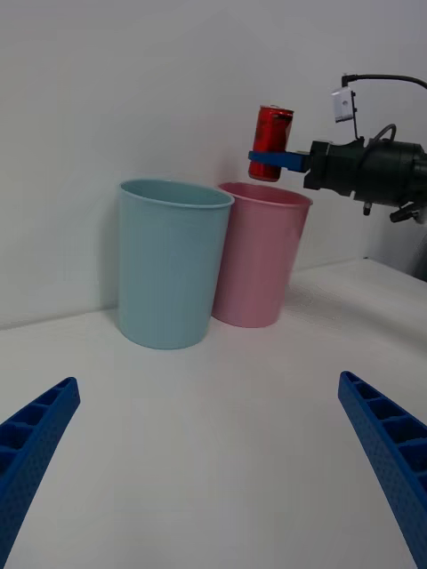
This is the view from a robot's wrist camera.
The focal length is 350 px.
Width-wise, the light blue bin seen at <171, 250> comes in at 13.2 cm.
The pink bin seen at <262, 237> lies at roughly 50.9 cm from the camera.
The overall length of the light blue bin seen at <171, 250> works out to 25.3 cm.
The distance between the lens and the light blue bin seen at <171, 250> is 42.4 cm.
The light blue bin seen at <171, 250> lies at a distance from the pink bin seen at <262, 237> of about 15.2 cm.
